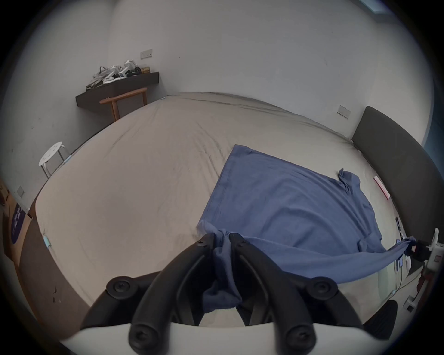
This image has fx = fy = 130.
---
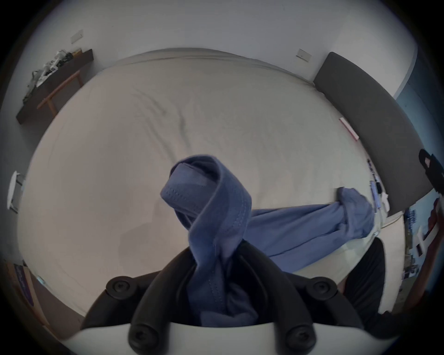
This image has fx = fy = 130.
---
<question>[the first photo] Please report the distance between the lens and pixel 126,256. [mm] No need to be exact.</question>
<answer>about 173 millimeters</answer>
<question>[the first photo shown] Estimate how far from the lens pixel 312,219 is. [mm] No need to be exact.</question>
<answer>about 276 millimeters</answer>
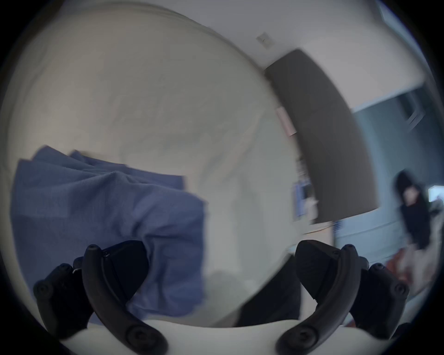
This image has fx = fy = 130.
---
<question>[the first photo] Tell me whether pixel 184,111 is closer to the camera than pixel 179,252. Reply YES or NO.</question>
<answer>NO</answer>
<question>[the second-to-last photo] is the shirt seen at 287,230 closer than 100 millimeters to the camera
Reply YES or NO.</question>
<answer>NO</answer>
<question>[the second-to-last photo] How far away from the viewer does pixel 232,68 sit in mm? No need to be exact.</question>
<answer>about 566 millimeters</answer>
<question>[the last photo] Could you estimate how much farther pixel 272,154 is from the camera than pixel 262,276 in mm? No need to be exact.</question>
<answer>about 206 millimeters</answer>
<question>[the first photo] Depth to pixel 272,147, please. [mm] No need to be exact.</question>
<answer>about 491 millimeters</answer>
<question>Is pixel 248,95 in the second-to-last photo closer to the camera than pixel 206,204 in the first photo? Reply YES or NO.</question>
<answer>NO</answer>
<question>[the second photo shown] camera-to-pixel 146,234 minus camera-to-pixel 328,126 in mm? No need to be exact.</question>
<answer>about -318 millimeters</answer>
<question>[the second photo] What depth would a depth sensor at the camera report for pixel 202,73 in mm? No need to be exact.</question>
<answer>about 466 millimeters</answer>
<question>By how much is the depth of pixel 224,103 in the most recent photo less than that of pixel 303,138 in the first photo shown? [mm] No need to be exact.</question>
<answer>309 millimeters</answer>
